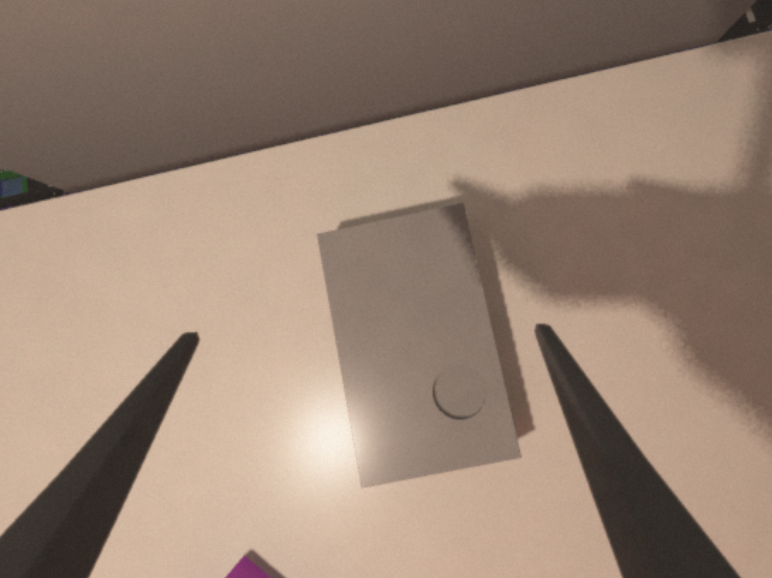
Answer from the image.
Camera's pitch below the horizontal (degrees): 82
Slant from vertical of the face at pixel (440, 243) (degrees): 90
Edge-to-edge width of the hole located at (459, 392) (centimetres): 4
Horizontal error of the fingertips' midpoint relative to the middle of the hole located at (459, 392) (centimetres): 6
